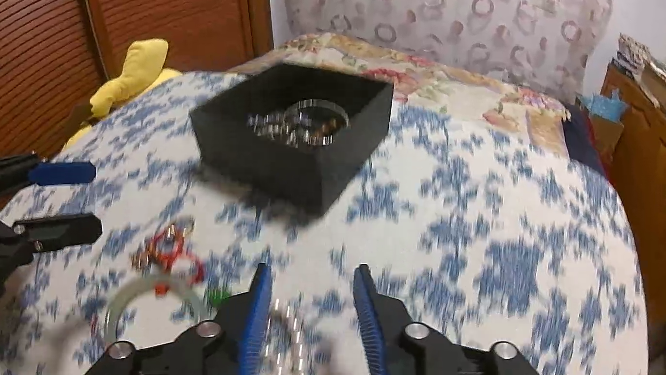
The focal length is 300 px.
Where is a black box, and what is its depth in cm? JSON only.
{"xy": [309, 177], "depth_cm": 18.8}
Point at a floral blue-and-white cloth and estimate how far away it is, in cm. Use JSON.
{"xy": [498, 239], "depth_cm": 18.6}
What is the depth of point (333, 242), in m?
0.196
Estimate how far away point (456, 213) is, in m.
0.207
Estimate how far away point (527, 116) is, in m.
0.849
